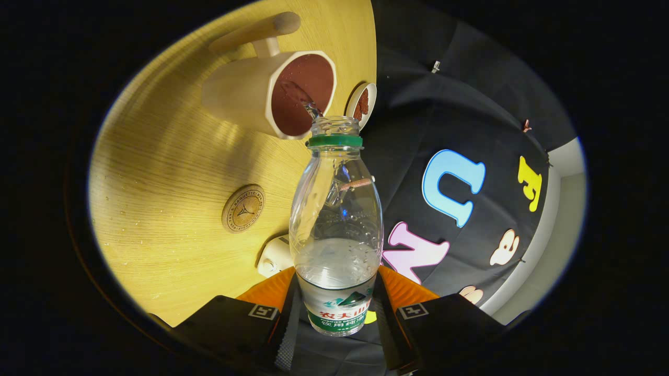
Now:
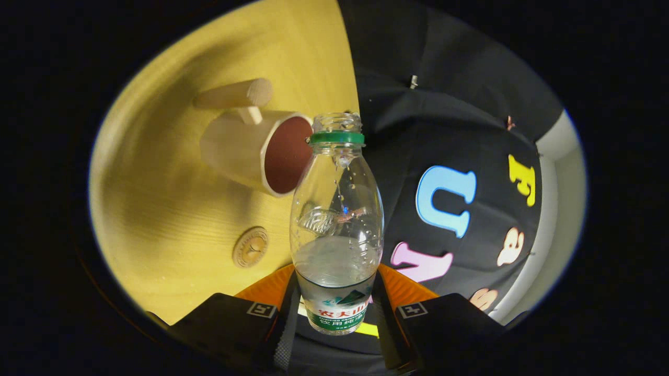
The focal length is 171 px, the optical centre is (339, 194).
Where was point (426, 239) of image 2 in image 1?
[426, 223]
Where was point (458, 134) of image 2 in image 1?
[474, 124]
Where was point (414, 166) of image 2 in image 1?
[425, 146]
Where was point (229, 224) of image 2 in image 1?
[222, 178]
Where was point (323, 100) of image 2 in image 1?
[341, 67]
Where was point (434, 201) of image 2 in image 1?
[440, 185]
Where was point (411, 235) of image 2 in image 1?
[411, 215]
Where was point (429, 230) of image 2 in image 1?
[431, 214]
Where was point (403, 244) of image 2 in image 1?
[403, 224]
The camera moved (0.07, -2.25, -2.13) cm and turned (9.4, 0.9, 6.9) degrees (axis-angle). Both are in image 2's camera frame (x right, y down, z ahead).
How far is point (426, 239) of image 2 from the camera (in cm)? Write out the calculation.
Match in image 1: (426, 223)
Lens distortion: too large to triangulate
Depth by eye: about 59.3 cm
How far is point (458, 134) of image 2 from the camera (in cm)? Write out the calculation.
Match in image 1: (474, 124)
Lens distortion: too large to triangulate
Depth by eye: about 67.6 cm
